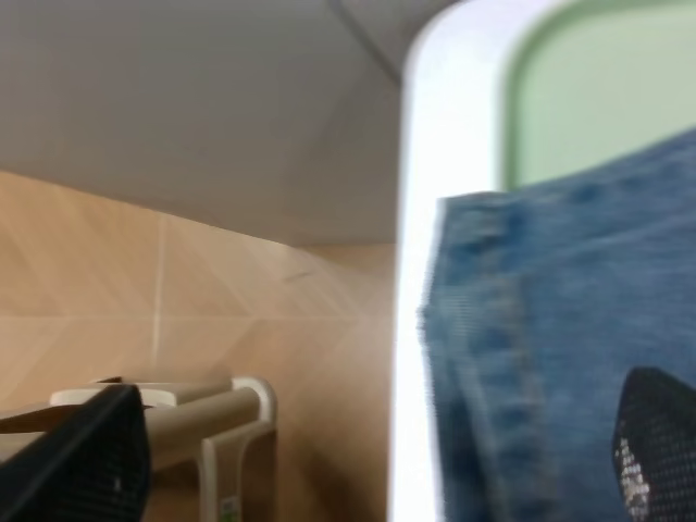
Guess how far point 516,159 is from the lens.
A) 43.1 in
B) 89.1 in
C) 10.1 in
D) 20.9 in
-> C)
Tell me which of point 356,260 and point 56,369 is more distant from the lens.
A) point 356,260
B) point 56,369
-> B)
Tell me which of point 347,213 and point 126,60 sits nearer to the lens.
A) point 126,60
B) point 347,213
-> A)
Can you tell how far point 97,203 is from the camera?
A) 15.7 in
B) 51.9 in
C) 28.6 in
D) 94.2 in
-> B)
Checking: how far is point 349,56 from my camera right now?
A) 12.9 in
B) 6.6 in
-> A)
